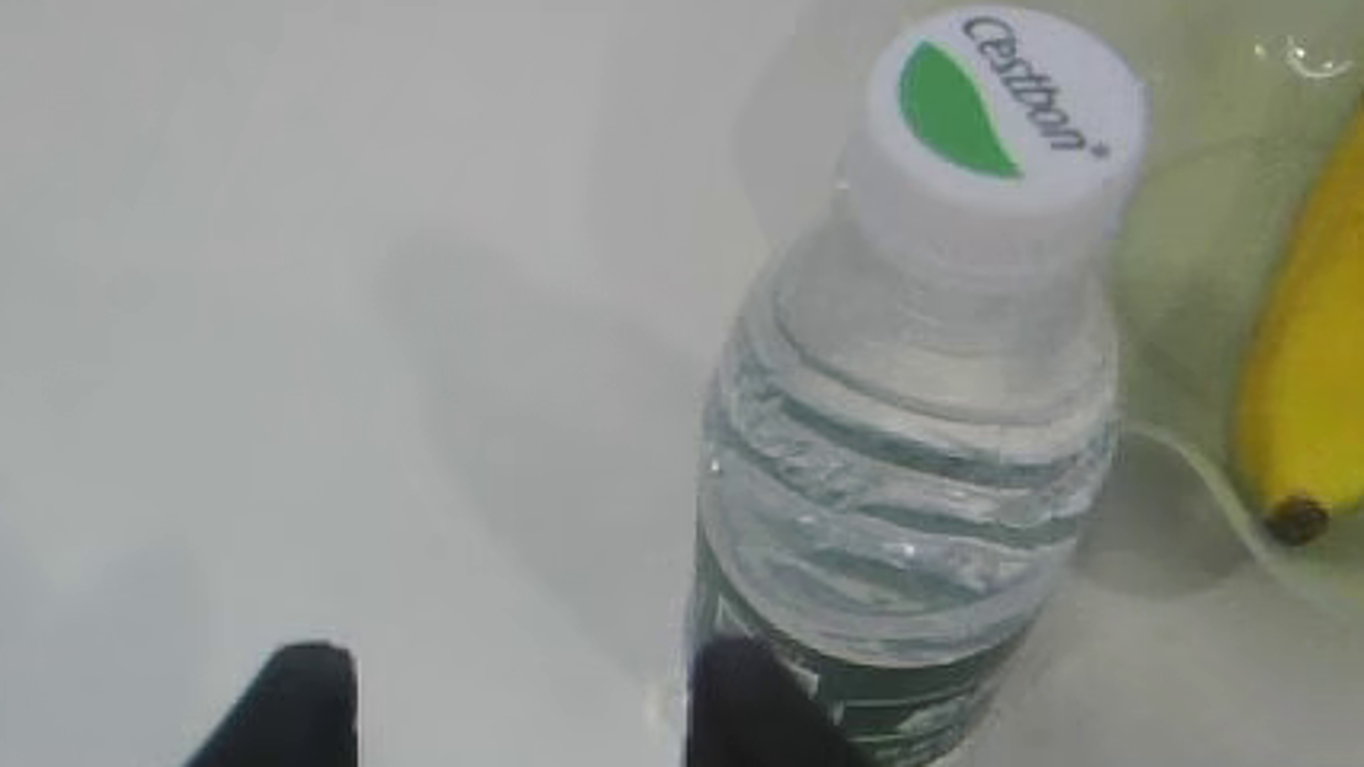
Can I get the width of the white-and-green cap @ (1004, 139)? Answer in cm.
Around 2.9 cm, I'd say.
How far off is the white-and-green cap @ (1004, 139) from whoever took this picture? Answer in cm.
About 17.2 cm.
